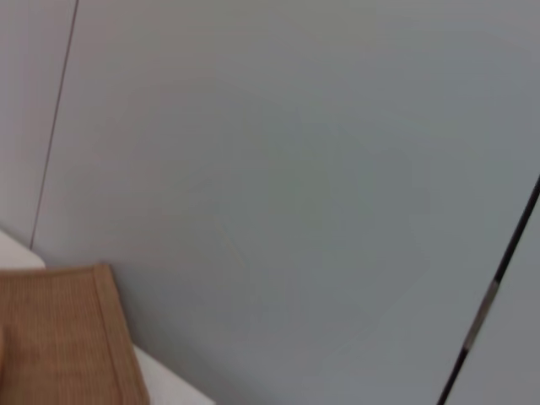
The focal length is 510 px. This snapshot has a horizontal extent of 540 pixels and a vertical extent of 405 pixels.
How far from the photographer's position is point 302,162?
0.354 m

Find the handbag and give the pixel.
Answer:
(60, 337)

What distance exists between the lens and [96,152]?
0.470m

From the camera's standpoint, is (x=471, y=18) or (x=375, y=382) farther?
(x=375, y=382)

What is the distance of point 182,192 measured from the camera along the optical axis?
41.9 cm

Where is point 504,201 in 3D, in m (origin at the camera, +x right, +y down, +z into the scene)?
(0.127, -0.001, 0.287)

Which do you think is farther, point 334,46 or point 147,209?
point 147,209

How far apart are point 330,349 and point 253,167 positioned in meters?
0.141

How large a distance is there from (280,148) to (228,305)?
13.3cm

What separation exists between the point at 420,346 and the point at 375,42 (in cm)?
19.1

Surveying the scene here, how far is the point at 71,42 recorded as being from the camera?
0.474 meters

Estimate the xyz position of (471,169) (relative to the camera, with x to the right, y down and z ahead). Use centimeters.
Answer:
(11.2, -2.0, 29.5)

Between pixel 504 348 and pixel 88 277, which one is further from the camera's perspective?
pixel 88 277

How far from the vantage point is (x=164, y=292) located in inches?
17.39

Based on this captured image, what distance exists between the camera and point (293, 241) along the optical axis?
0.364 metres

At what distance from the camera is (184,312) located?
1.415 ft

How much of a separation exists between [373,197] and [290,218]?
65 mm

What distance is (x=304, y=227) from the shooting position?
1.176 ft
